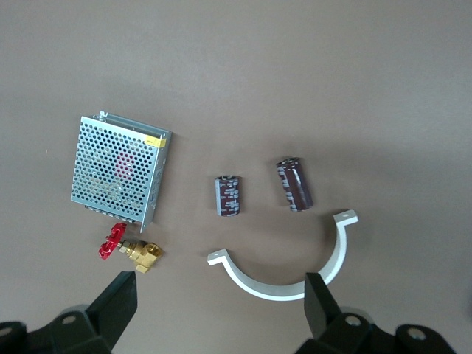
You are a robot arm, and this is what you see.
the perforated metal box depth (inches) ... 13.3
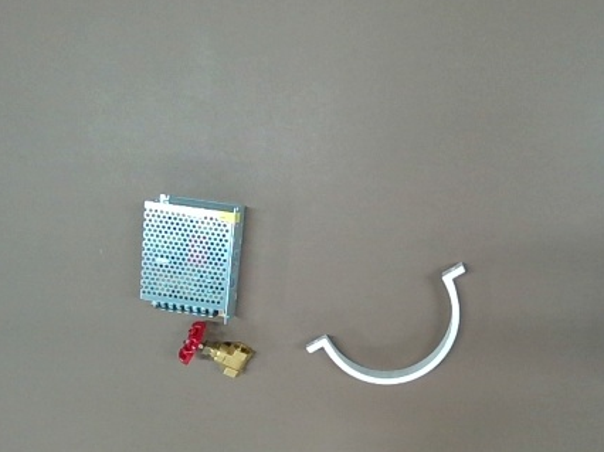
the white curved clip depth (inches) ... 24.8
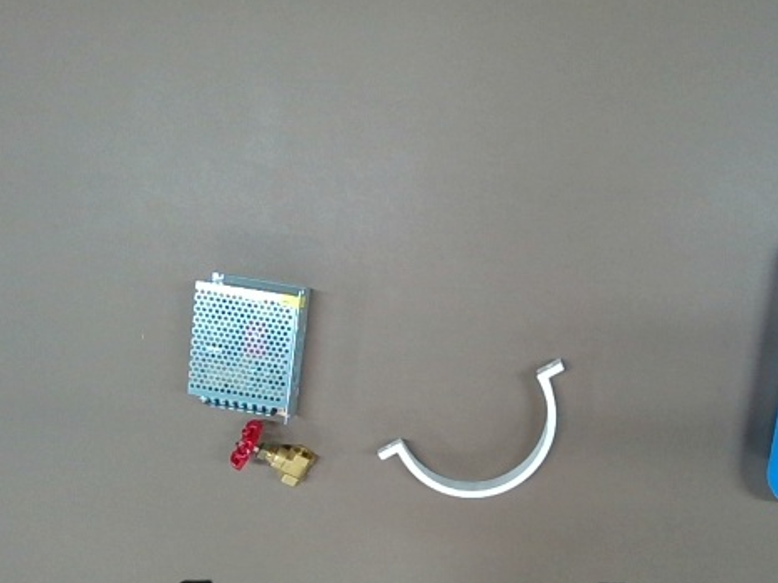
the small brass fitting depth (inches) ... 25.2
